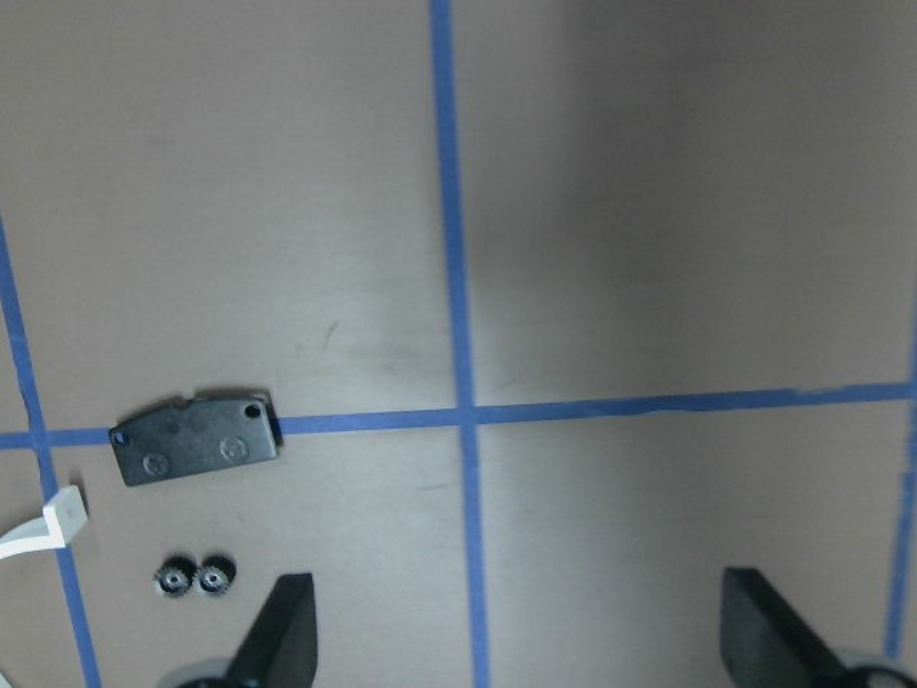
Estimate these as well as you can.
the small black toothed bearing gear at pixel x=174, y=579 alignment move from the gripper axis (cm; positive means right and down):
-18.5, 10.6
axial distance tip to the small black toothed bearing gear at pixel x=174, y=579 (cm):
22.5
